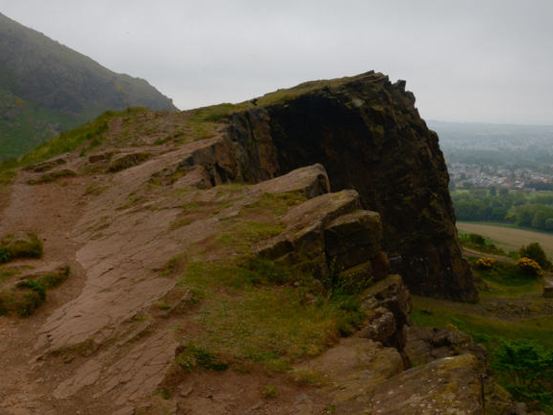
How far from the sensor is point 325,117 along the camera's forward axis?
43038 millimetres

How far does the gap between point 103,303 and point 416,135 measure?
1666 inches

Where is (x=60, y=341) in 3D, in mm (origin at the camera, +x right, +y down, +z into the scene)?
(-4493, 2775, 7655)

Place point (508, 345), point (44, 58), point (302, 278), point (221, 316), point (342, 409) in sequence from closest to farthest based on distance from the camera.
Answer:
point (342, 409) < point (221, 316) < point (302, 278) < point (508, 345) < point (44, 58)

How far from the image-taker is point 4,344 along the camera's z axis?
7.65 metres

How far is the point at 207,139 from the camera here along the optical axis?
25.2 meters

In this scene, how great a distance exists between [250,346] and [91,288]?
529cm

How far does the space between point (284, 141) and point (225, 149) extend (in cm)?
2053

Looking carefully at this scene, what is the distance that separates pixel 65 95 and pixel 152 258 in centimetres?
7335

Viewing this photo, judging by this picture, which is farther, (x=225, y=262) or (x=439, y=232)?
(x=439, y=232)

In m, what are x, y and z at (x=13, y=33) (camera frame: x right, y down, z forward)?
(-51.32, -34.03, 71.97)

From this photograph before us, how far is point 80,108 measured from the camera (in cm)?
7150

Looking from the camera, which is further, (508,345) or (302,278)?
(508,345)

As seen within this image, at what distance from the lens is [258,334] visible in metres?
7.62

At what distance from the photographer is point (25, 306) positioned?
8829 mm

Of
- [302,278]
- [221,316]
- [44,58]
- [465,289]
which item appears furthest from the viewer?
[44,58]

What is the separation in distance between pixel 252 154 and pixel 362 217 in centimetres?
2478

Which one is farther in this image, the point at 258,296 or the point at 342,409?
the point at 258,296

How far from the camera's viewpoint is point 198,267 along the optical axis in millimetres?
9820

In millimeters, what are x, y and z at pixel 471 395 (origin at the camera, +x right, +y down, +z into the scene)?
(2535, 2435, 4850)

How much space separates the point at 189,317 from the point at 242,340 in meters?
1.30

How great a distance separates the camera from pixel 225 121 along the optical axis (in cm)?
3151

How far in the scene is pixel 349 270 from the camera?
11175 mm
